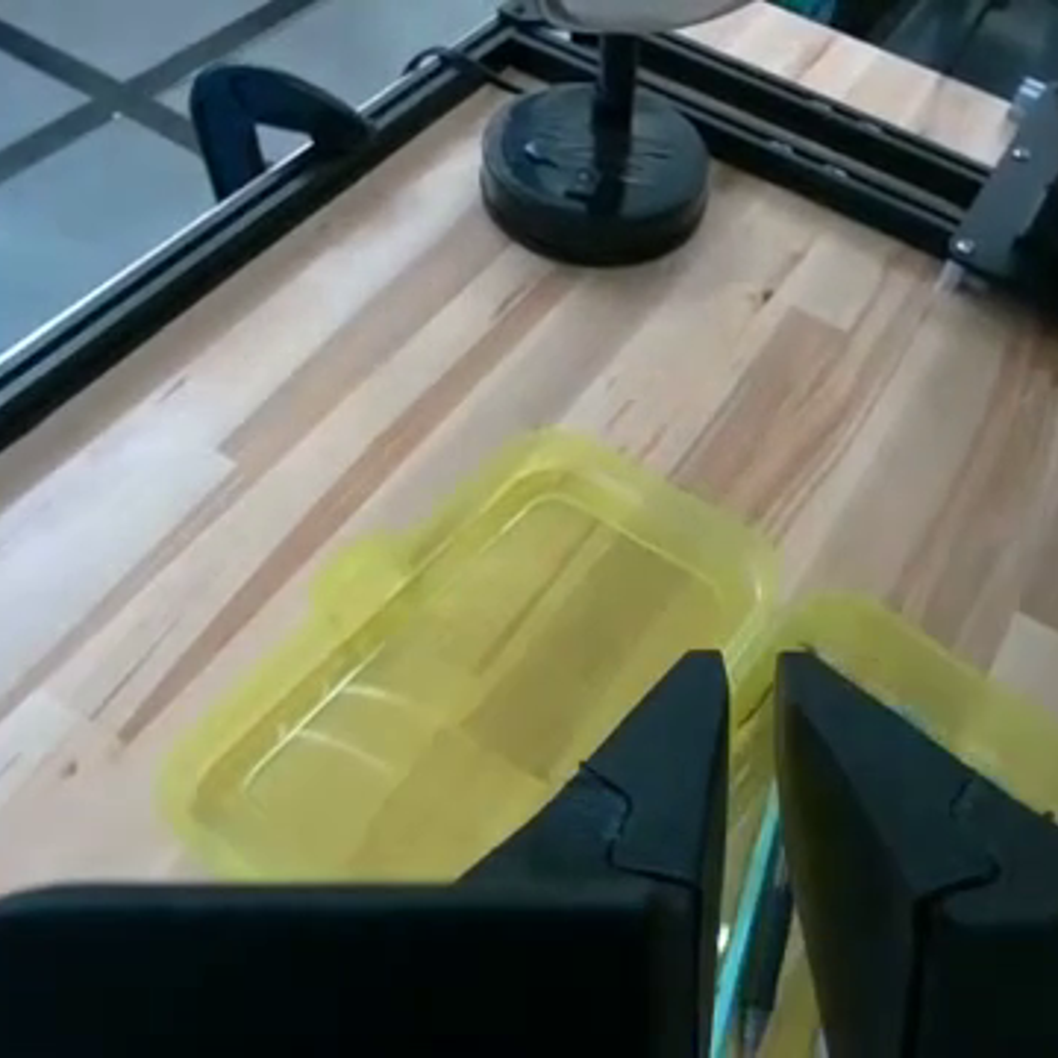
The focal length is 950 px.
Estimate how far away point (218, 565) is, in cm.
38.5
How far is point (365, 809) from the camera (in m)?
0.339
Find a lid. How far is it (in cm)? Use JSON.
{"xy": [501, 627], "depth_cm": 38.6}
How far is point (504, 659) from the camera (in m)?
0.379
